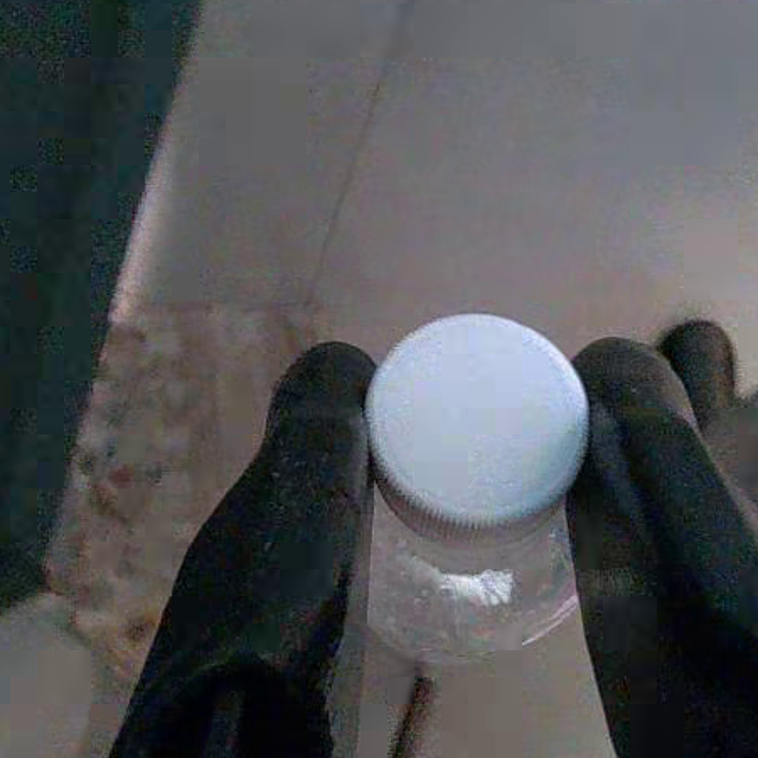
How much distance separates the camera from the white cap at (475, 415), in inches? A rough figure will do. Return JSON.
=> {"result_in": 3}
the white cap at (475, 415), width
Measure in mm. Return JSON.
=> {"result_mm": 27}
